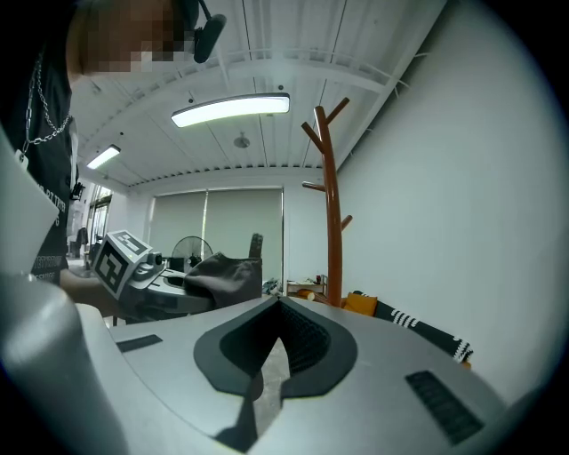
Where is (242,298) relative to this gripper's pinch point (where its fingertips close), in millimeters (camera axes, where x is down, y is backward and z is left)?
(47, -74, 52)

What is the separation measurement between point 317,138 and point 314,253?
2350 mm

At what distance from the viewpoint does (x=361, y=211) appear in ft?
5.827

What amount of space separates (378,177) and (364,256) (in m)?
1.044

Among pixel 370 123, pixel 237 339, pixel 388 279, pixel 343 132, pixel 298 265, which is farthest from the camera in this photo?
pixel 298 265

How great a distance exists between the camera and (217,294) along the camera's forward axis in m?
0.166

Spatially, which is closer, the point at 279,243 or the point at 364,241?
the point at 364,241

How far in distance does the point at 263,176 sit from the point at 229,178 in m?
0.733

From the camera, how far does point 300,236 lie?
2558 mm

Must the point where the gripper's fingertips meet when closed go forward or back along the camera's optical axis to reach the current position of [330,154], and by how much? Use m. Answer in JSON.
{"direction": "forward", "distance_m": 0.220}

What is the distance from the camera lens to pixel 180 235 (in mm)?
2655

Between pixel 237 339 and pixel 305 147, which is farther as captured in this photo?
pixel 305 147

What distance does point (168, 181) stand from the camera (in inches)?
103.00

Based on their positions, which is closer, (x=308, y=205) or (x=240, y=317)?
(x=240, y=317)

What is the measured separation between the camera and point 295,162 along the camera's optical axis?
2491mm

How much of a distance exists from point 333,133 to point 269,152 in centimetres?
111.0

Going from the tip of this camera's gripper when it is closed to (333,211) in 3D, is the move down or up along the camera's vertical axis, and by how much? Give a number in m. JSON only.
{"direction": "up", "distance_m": 0.095}

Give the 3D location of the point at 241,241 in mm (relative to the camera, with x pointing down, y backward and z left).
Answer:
(237, -2662, 842)

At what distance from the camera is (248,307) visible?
9.0cm

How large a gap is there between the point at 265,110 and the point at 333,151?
1520 mm

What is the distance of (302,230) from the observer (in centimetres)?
257.4

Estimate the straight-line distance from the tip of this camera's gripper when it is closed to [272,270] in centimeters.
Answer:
260.0

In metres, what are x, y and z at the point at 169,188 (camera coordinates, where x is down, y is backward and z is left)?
(-1.008, -2.674, 2.797)

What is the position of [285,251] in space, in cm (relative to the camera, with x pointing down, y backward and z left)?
(40.7, -252.9, -5.5)

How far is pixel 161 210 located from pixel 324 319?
13.560 feet

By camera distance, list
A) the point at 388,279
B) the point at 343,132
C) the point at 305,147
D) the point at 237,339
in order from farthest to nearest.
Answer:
the point at 305,147 → the point at 343,132 → the point at 388,279 → the point at 237,339

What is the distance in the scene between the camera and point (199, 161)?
224.4cm
